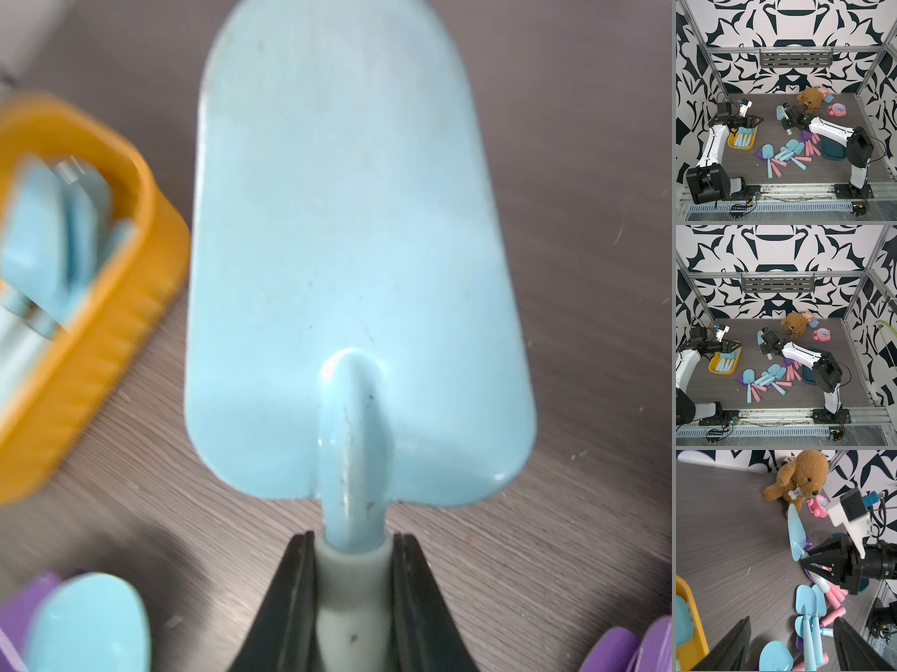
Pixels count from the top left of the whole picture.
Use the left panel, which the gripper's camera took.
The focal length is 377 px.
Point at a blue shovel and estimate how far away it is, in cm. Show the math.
Pixel: (354, 233)
Edges: (186, 335), (521, 335)
Size in pixels = 521 − 186 = 335 px
Real size ≈ 7.3 cm
Distance = focal length × real size ÷ size in pixels = 377 × 7.3 ÷ 335 = 8.2 cm
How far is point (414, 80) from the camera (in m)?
0.079
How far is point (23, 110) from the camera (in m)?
0.254
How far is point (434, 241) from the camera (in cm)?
8.1
